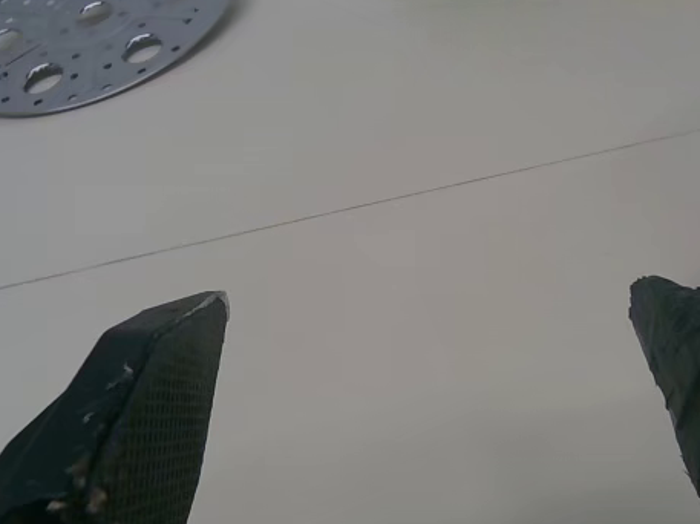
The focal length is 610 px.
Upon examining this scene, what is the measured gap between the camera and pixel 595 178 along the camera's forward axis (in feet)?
0.84

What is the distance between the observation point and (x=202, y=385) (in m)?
0.09

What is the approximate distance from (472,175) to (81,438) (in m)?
0.24

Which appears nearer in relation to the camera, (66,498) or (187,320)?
(66,498)

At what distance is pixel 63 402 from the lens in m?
0.07

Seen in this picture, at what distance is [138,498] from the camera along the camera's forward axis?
6.8cm

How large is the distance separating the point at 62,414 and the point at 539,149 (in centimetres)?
25.2

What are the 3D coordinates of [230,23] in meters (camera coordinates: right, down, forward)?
(-0.087, -0.175, 0.449)

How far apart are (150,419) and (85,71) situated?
16.20 inches

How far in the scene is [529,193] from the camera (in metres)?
0.26

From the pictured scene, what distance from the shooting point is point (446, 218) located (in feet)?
0.85

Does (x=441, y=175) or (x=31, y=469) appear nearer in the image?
(x=31, y=469)

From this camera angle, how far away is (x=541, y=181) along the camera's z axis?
10.33 inches

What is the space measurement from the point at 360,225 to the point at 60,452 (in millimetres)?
215

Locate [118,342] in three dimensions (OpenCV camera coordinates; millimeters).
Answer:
(-28, 10, 77)

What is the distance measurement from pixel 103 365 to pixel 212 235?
8.86 inches

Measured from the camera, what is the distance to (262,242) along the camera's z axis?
0.28 m

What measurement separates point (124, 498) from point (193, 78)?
378 millimetres

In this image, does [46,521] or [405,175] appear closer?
[46,521]

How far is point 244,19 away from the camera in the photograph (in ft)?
1.47

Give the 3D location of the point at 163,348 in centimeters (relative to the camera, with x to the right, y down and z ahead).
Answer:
(-2.3, 1.1, 7.7)

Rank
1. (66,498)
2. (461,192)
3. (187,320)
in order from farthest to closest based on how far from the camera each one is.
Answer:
(461,192), (187,320), (66,498)

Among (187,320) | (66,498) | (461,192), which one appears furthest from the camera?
(461,192)
